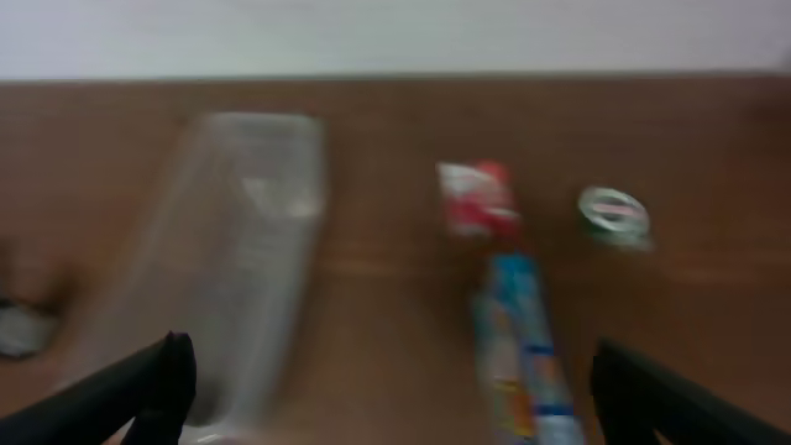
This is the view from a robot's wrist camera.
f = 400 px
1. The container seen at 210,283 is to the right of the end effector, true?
no
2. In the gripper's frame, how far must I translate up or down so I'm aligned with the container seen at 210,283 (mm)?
down by 170 mm
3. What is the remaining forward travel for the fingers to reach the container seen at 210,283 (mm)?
~292 mm
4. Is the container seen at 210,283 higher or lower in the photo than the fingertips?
higher
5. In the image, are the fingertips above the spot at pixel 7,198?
no
